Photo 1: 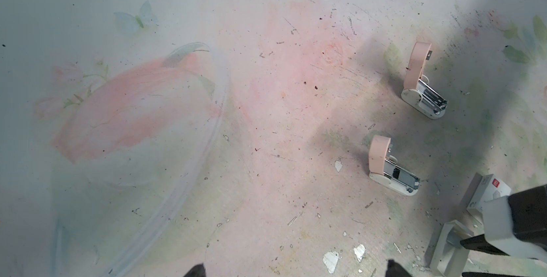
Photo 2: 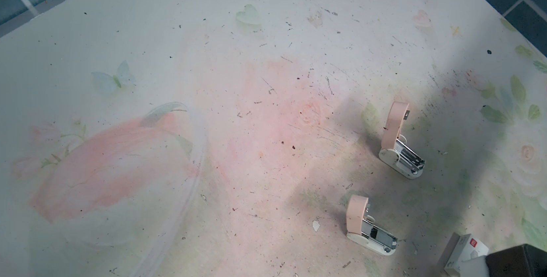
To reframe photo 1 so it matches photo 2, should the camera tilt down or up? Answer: up
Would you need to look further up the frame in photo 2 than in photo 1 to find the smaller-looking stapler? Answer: no
